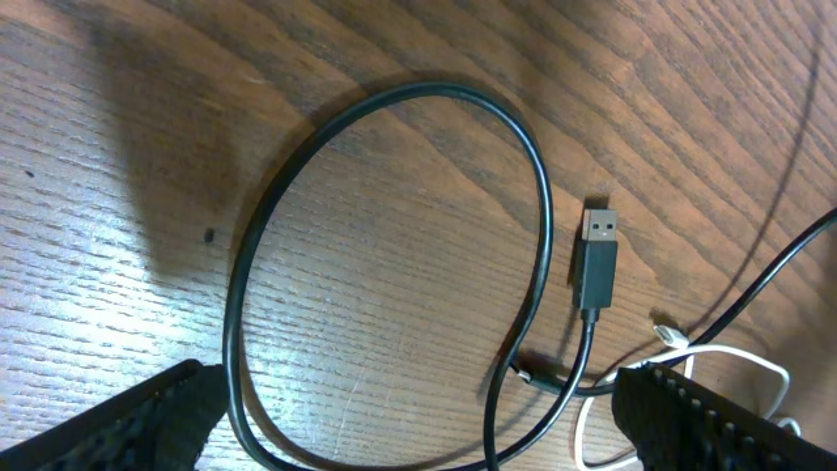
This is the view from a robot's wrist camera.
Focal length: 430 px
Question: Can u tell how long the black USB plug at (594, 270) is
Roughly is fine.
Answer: around 5cm

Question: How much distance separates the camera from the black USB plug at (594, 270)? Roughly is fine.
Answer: around 17cm

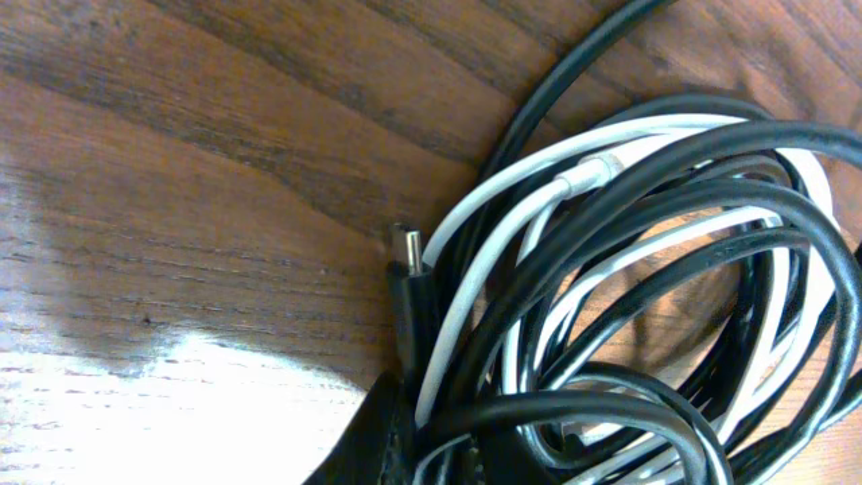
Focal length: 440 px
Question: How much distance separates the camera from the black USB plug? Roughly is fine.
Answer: around 7cm

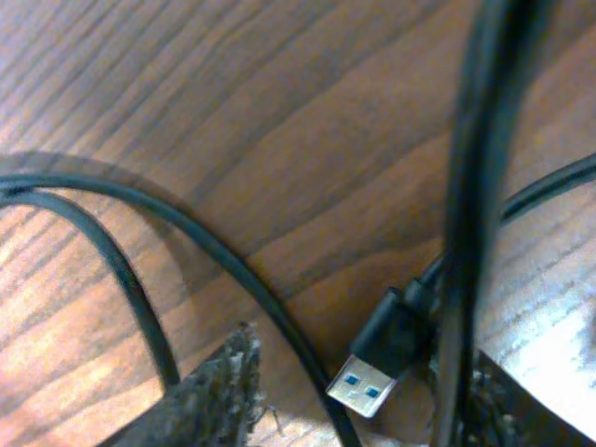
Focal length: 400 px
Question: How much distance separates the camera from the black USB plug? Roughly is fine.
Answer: around 9cm

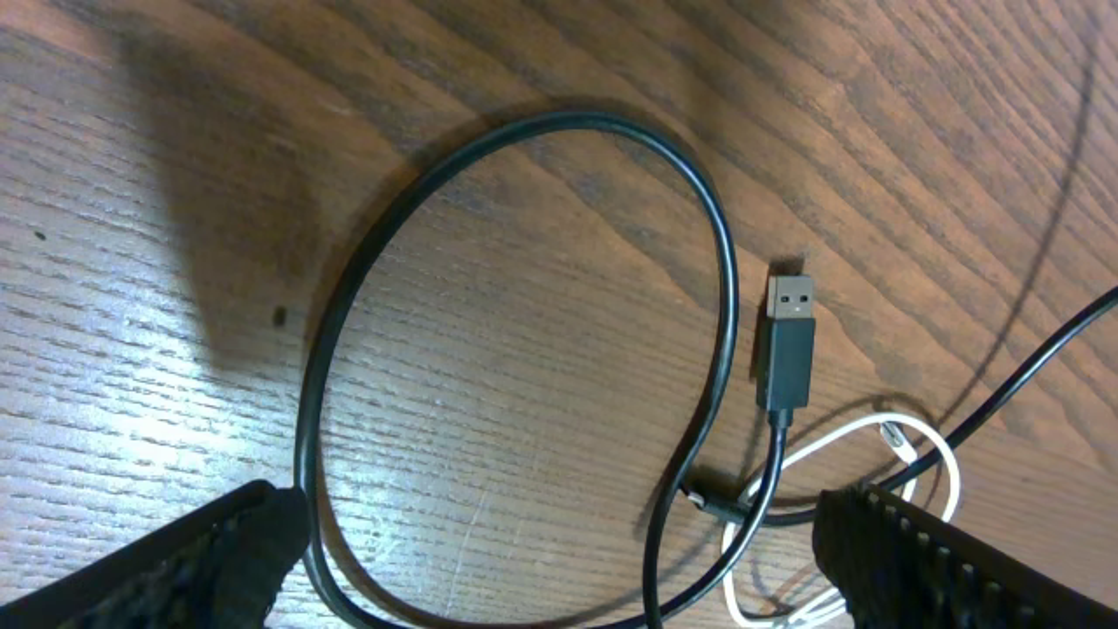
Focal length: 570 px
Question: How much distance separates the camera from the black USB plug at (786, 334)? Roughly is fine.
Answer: around 16cm

